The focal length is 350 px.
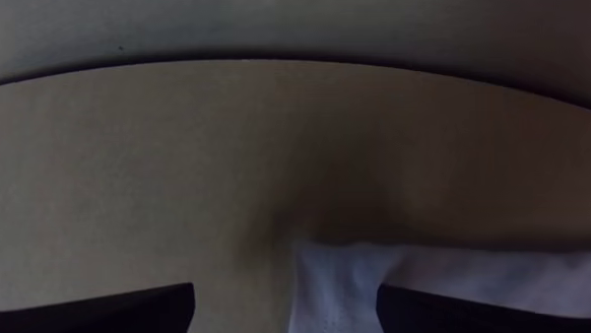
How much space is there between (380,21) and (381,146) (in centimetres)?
6.2

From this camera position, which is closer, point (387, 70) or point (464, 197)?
point (464, 197)

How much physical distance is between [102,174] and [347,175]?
0.13 meters

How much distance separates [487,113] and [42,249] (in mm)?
264

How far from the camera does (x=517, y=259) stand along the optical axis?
0.14 m

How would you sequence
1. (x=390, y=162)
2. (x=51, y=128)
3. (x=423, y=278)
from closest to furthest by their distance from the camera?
1. (x=423, y=278)
2. (x=390, y=162)
3. (x=51, y=128)

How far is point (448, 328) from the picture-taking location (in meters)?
0.07

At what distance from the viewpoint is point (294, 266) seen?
150mm

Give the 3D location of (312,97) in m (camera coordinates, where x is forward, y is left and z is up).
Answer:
(0.180, -0.009, 0.036)

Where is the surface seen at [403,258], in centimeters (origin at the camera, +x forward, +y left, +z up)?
(14.6, -4.8, -4.0)

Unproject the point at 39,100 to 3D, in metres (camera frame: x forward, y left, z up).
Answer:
(0.200, 0.183, 0.053)

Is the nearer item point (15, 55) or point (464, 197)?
point (464, 197)

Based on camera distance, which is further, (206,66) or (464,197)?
(206,66)

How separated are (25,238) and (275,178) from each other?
0.16 meters

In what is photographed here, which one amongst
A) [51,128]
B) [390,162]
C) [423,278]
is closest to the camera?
[423,278]

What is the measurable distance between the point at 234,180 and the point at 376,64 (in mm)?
104

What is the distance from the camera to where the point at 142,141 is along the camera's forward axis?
179 millimetres

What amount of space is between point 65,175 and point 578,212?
29.6cm

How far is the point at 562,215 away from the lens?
0.15 meters

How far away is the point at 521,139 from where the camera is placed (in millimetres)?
165

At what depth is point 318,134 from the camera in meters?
0.17

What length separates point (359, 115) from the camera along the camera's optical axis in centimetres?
17.5

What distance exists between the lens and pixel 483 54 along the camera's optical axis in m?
0.17
